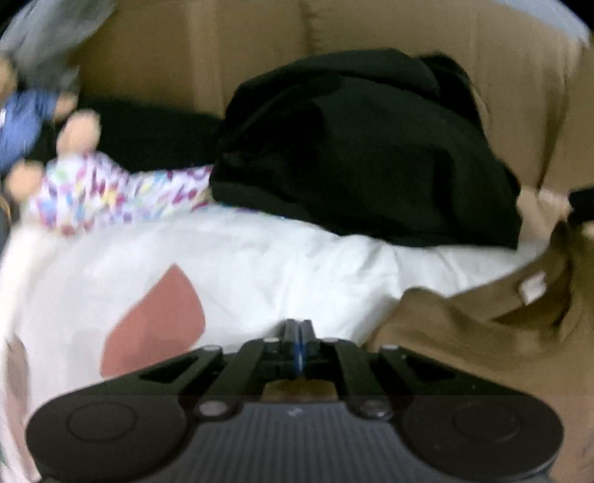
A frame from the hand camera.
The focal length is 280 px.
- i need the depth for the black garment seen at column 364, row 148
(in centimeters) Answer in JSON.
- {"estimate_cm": 16.6}
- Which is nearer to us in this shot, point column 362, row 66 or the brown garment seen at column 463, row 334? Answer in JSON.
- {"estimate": "brown garment seen at column 463, row 334"}
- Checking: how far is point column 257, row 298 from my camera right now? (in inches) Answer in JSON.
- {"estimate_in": 6.1}
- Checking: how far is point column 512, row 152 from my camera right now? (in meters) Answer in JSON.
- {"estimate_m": 0.229}
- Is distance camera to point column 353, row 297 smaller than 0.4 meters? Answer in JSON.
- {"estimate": true}
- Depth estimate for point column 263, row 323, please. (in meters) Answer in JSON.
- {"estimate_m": 0.148}
